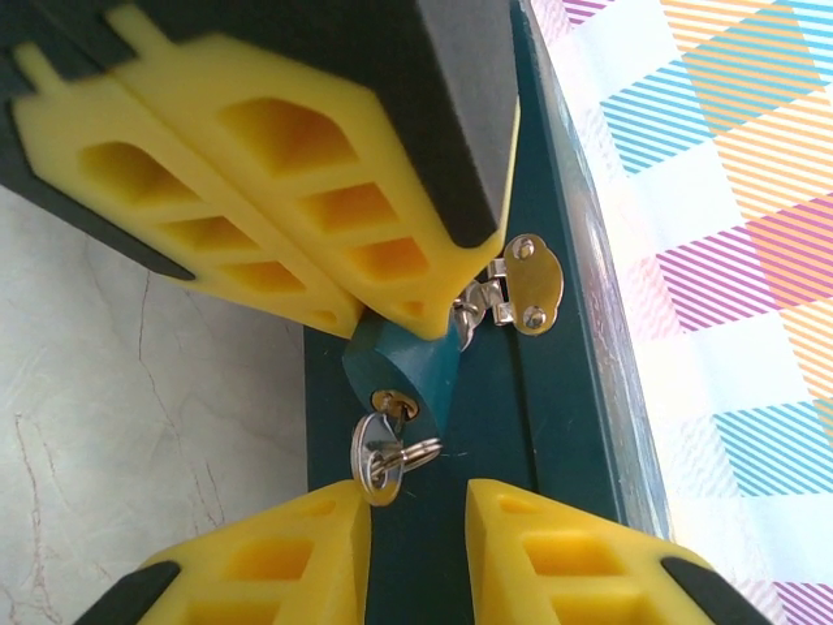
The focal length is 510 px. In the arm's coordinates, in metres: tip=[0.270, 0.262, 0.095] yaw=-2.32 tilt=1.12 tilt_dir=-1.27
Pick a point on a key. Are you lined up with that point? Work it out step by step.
Key: pixel (376, 455)
Where the gripper would land if lowered straight down: (208, 523)
Offset right in the image ~ -0.012 m (measured parallel to the ground, though from here the point appears right of the landing spot)
Offset up in the image ~ 0.008 m
Image right, in the arm's axes = (cos(yaw), sin(yaw)) = (cos(-2.32), sin(-2.32)) = (-0.681, -0.732)
Image up, in the arm's axes = (-sin(yaw), cos(yaw)) = (0.732, -0.681)
Move = offset right * image right + offset up * image up = -0.012 * (-0.681, -0.732) + 0.008 * (0.732, -0.681) = (0.014, 0.003) m
Target = tip + move = (0.270, 0.262) + (0.014, 0.003) = (0.284, 0.265) m
Length of the move = sqrt(0.014**2 + 0.003**2) = 0.014 m
Lined up (within 0.02 m)? 0.014 < 0.02, so yes
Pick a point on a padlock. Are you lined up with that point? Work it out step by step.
Padlock: pixel (406, 371)
Where the gripper would land if lowered straight down: (208, 523)
Offset right in the image ~ -0.014 m (measured parallel to the ground, though from here the point appears right of the landing spot)
Offset up in the image ~ 0.020 m
Image right, in the arm's axes = (cos(yaw), sin(yaw)) = (cos(-2.32), sin(-2.32)) = (-0.681, -0.732)
Image up, in the arm's axes = (-sin(yaw), cos(yaw)) = (0.732, -0.681)
Move = offset right * image right + offset up * image up = -0.014 * (-0.681, -0.732) + 0.020 * (0.732, -0.681) = (0.024, -0.003) m
Target = tip + move = (0.270, 0.262) + (0.024, -0.003) = (0.294, 0.259) m
Length of the move = sqrt(0.024**2 + (-0.003)**2) = 0.024 m
Lined up (within 0.02 m)? 0.024 >= 0.02, so no
